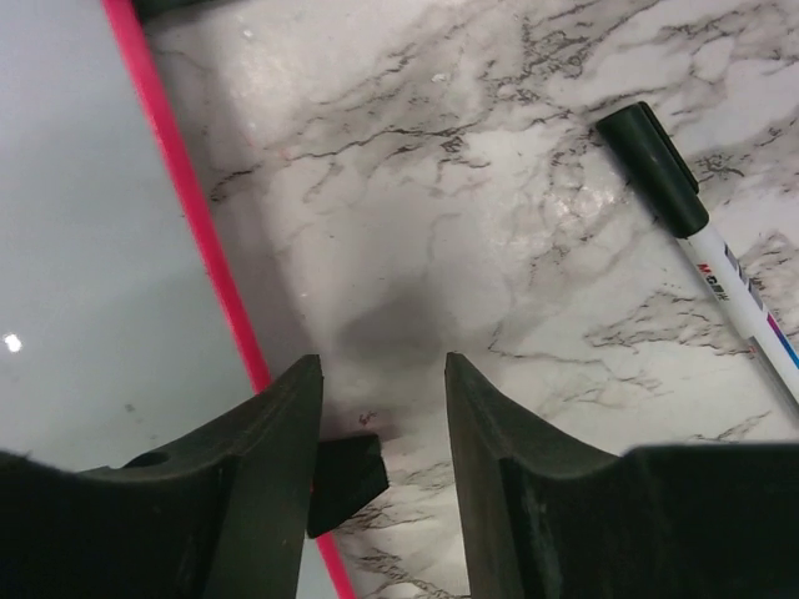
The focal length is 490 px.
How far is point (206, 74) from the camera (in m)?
0.132
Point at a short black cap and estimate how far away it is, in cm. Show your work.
Location: (633, 134)
Edge pixels: (618, 111), (697, 230)
Span in the image = sqrt((697 - 618)^2 + (230 - 111)^2) = 143 px
Real span: about 4.0 cm
Depth = focal length * real span / span in the image = 490 * 4.0 / 143 = 13.7 cm
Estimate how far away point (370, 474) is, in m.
0.163
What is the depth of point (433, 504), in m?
0.190
